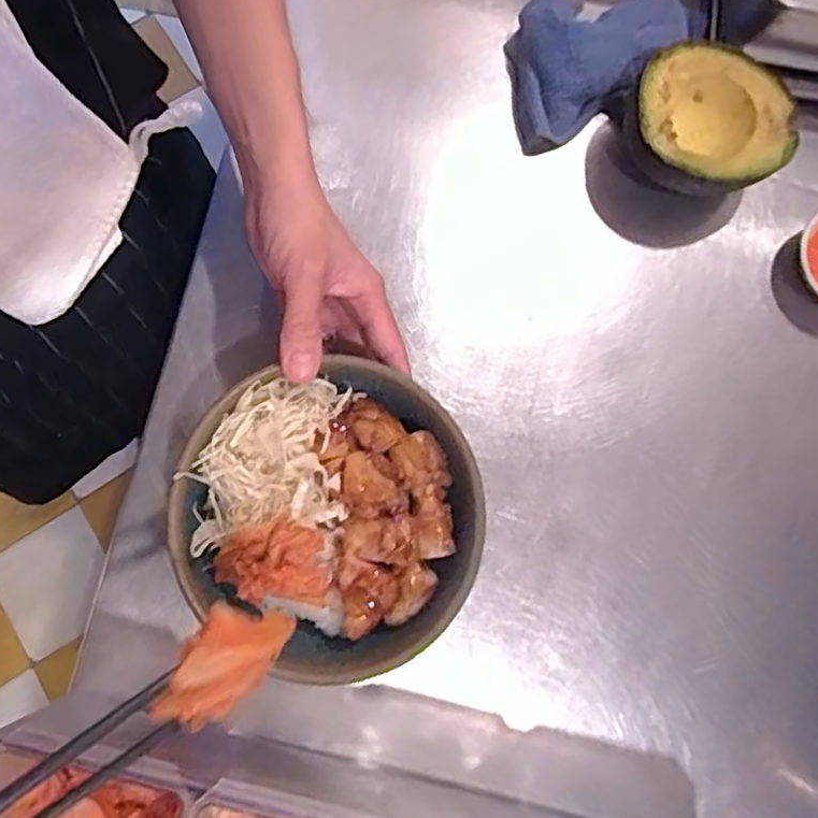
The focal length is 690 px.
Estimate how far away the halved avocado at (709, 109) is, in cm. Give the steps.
Edge pixels: (618, 125), (795, 125)
Real span ≈ 11.2 cm
Span in the image = 795 − 618 = 177 px
Distance from the camera = focal length × real span / span in the image = 690 × 11.2 / 177 = 43.7 cm
